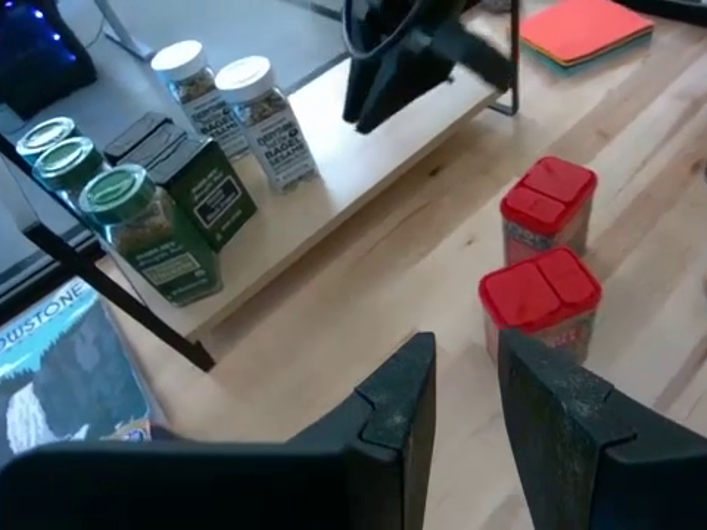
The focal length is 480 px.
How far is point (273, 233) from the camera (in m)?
0.41
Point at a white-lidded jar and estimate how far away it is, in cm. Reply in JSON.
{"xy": [245, 80], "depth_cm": 36.1}
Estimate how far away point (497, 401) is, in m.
0.33
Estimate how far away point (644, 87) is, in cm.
50.8
